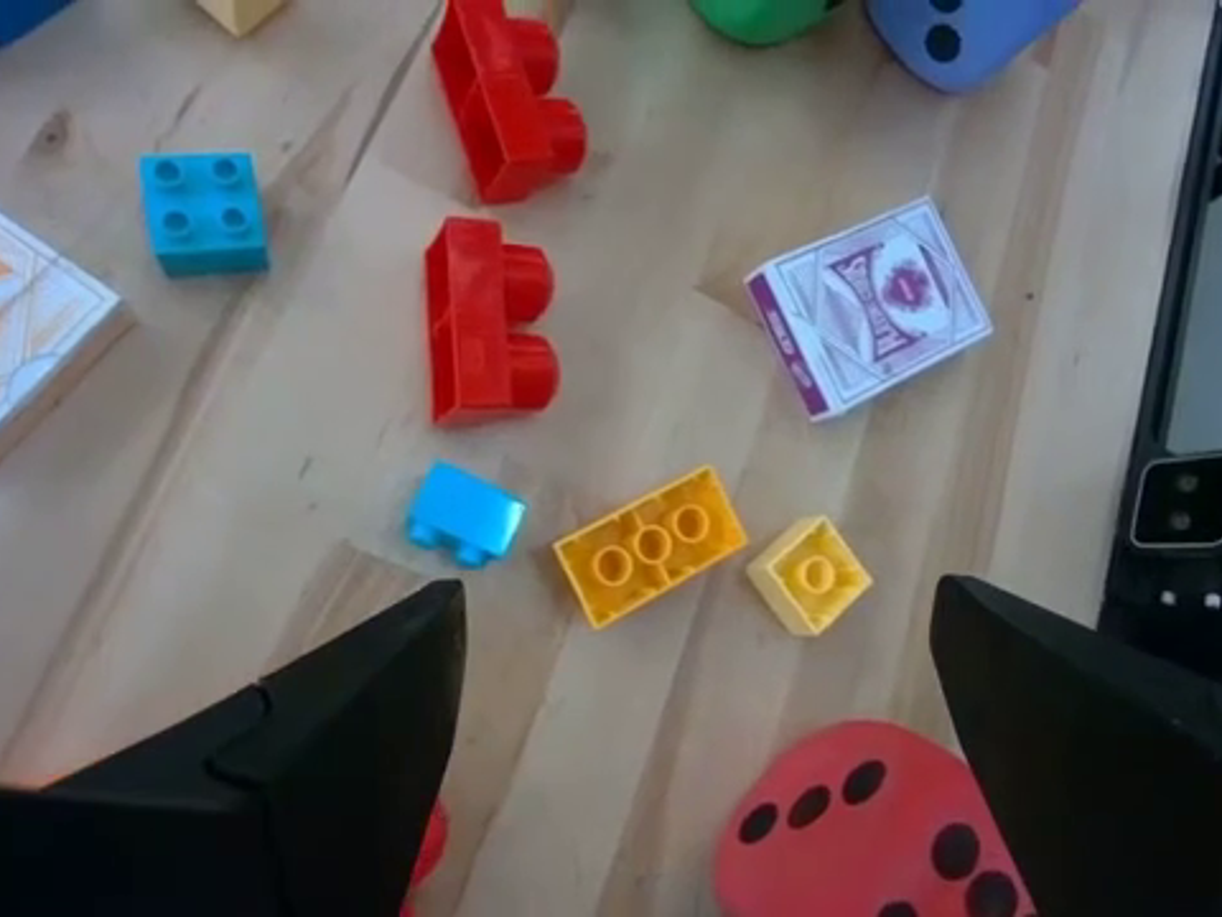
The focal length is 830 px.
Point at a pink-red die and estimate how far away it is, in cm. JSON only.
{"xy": [859, 839], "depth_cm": 24.1}
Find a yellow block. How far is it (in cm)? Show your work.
Location: (808, 574)
Edges: (779, 539), (840, 614)
Size in the image = sqrt((840 - 779)^2 + (614 - 539)^2) = 97 px
Real size: about 3.7 cm
Distance from the camera = focal length * real size / size in the image = 830 * 3.7 / 97 = 31.7 cm
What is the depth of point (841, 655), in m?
0.33
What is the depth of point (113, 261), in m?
0.26
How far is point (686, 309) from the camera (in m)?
0.33
